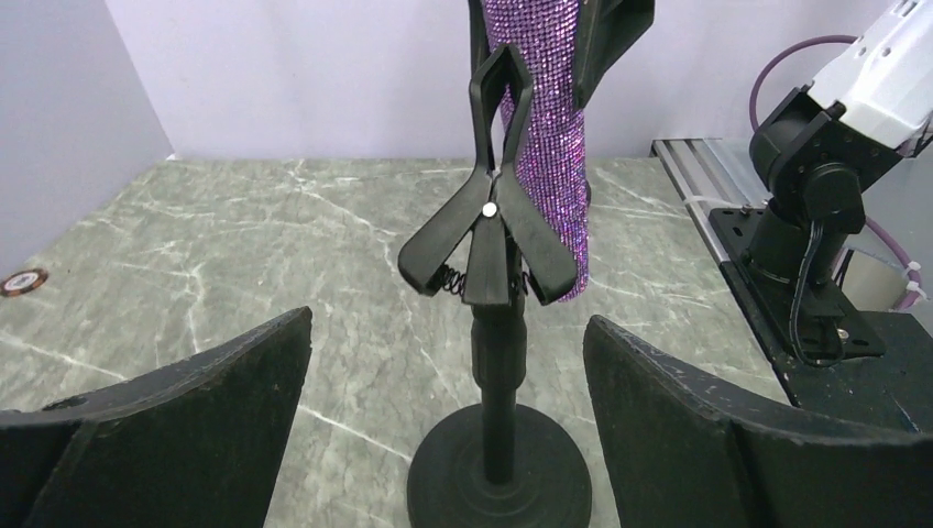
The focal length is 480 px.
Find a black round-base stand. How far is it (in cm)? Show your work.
Location: (542, 499)
Endpoints: (410, 466), (586, 466)
Span in pixels = 586 - 410 = 176 px
Physical span ≈ 10.7 cm
Depth = focal length · physical span / span in pixels = 480 · 10.7 / 176 = 29.2 cm
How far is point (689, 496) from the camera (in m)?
0.079
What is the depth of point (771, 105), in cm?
61.4
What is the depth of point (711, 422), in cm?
7.2
